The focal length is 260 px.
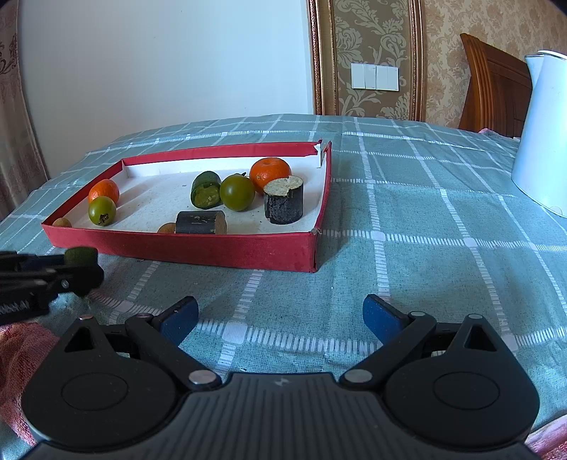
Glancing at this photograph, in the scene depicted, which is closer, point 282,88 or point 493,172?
point 493,172

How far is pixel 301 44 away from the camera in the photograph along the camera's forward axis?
2.387 feet

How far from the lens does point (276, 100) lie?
0.841 meters

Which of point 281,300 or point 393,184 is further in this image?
point 393,184

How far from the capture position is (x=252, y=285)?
0.587ft

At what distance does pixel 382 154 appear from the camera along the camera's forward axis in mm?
366

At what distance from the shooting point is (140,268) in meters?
0.201

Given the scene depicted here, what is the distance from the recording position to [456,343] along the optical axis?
0.064 metres

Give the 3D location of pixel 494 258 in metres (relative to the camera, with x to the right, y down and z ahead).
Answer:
(0.185, 0.019, 0.174)

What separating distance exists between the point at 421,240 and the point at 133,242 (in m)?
0.237

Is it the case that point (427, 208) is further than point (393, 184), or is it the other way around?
point (393, 184)

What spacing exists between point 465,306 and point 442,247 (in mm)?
64

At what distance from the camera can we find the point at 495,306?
0.137 m

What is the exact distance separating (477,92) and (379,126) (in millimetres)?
634

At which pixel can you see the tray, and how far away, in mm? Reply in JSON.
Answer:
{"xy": [212, 247], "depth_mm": 178}

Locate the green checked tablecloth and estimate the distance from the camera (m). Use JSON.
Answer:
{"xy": [425, 230], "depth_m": 0.213}

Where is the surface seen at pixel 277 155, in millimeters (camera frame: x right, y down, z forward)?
(-5, -102, 325)

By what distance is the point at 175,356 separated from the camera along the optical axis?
0.063 meters

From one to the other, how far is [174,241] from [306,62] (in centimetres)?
85.2
